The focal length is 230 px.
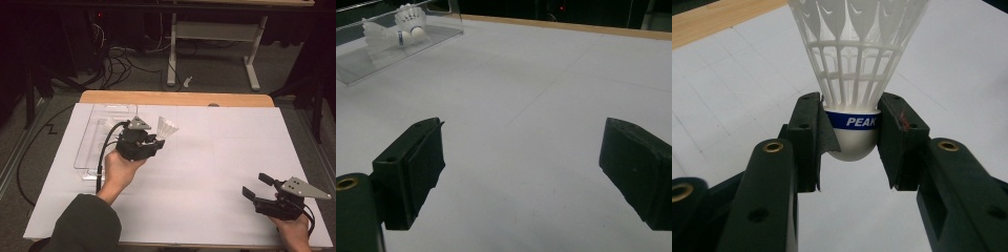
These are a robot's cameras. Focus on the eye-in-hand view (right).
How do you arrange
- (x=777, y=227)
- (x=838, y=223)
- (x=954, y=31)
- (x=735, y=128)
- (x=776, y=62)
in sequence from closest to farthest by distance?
(x=777, y=227), (x=838, y=223), (x=735, y=128), (x=776, y=62), (x=954, y=31)

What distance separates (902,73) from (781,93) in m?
0.16

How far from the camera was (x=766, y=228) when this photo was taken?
0.05 metres

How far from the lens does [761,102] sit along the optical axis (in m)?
0.26

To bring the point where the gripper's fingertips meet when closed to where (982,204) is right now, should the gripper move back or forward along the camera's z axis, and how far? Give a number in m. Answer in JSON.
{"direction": "back", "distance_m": 0.054}

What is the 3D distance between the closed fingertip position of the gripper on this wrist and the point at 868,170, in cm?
12.9

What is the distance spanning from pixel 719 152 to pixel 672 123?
0.205 ft

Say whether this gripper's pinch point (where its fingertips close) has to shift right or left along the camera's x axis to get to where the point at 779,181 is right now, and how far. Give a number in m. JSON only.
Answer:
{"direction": "left", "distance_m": 0.020}

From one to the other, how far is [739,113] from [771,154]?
0.19 m

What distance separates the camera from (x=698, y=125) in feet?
0.76

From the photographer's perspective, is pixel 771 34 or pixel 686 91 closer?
pixel 686 91

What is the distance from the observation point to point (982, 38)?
1.185 ft

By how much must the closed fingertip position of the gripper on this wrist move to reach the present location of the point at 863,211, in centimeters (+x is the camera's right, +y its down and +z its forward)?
(1.8, 8.1, 9.6)

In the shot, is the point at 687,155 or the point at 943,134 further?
the point at 943,134

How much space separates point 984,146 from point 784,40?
0.28 meters

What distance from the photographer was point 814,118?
0.09 metres

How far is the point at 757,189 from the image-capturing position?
0.190 ft

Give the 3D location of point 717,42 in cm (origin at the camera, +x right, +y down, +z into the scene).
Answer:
(-16.1, -11.0, 29.7)

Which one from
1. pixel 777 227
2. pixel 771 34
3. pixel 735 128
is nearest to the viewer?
pixel 777 227

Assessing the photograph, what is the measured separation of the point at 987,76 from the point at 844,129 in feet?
1.01

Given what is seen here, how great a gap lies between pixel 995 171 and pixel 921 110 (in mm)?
100

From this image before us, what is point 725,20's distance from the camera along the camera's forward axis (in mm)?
345

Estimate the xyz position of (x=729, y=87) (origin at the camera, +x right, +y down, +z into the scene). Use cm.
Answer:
(-12.8, -4.4, 26.0)

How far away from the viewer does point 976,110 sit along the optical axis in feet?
0.93

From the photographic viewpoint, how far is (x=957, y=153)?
7.4 centimetres

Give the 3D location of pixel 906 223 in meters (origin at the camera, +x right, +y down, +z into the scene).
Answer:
(0.059, 0.087, 0.203)

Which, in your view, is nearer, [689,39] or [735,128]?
[735,128]
